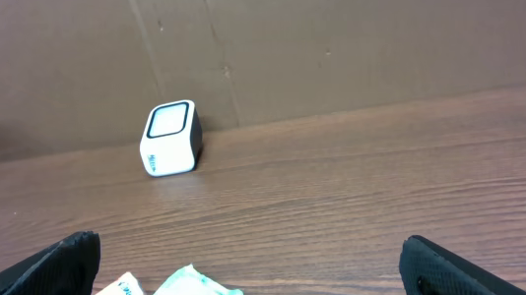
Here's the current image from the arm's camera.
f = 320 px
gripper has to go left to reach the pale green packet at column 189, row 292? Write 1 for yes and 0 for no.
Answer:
1
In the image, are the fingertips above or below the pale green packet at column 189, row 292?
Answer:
above
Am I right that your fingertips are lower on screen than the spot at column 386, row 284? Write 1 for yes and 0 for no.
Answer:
0
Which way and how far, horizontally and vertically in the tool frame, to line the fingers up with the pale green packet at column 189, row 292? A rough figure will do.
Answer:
left 2 inches, then down 7 inches
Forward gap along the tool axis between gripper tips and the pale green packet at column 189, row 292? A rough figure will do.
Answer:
about 5 inches
